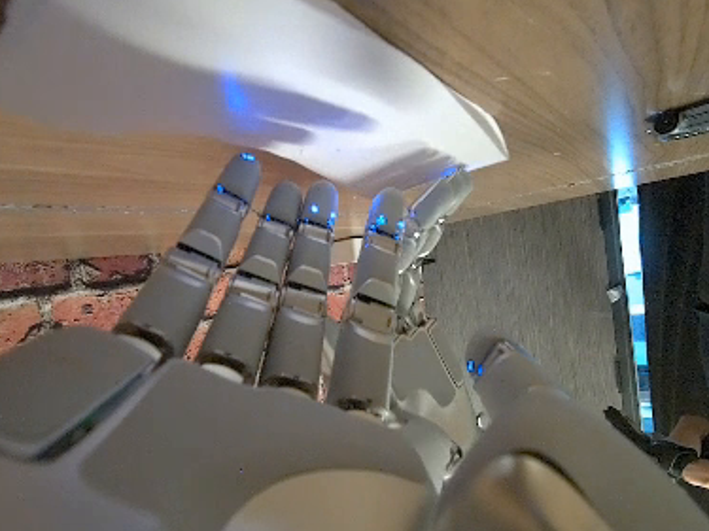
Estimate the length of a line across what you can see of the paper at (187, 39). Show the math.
True size ≈ 15.5 cm
Edge pixels: (9, 1), (468, 101)
Size in pixels = √((468 - 9)² + (101 - 1)²) = 470 px
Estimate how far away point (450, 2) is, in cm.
11.0
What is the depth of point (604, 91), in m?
0.201
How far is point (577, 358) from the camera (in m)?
1.832
